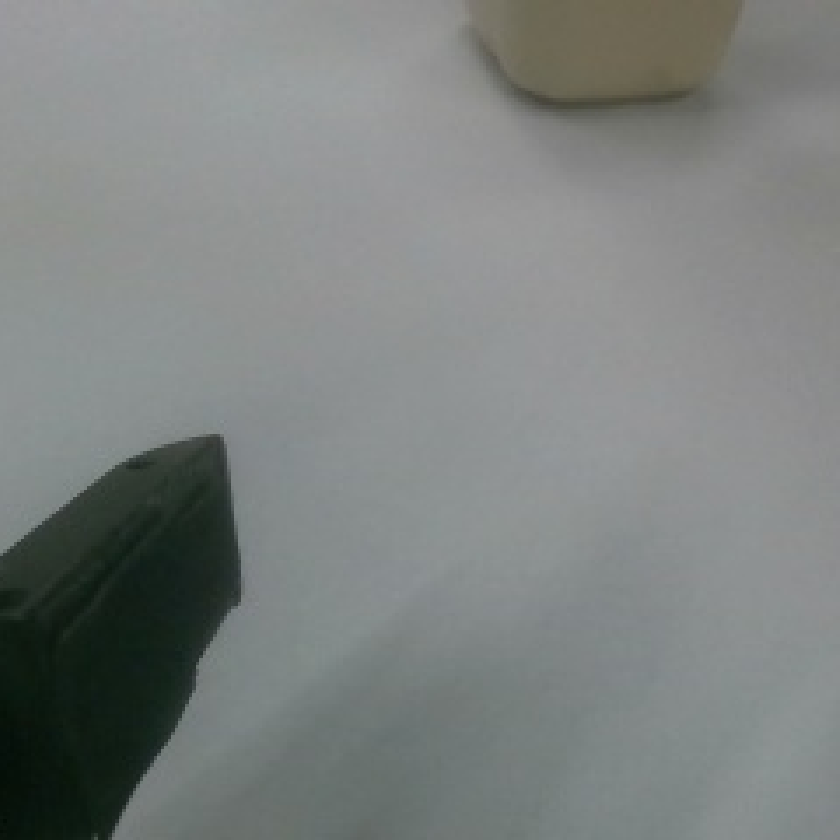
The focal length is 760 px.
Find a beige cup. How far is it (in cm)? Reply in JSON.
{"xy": [603, 47], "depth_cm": 23.8}
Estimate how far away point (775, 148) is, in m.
0.257
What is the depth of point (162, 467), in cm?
8.5
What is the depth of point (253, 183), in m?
0.216
